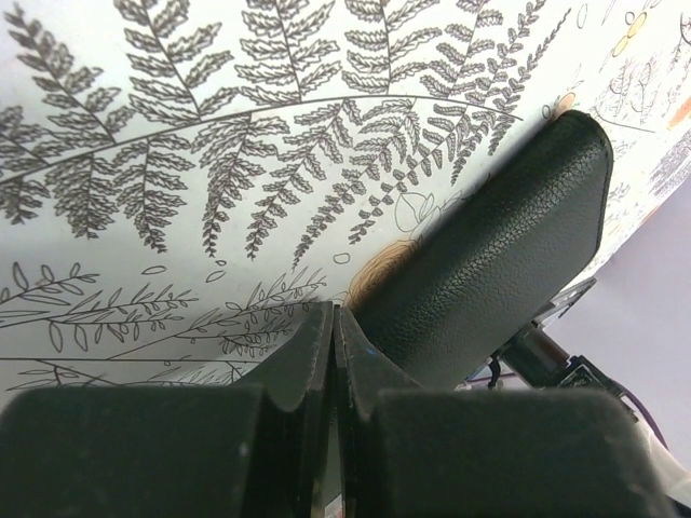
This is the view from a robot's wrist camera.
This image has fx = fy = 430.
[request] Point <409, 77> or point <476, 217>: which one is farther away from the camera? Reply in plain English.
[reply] The farther one is point <476, 217>.
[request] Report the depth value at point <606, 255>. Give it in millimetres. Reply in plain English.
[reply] Looks like 595 mm.
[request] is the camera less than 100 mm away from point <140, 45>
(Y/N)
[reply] Y
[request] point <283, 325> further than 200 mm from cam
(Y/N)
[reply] N
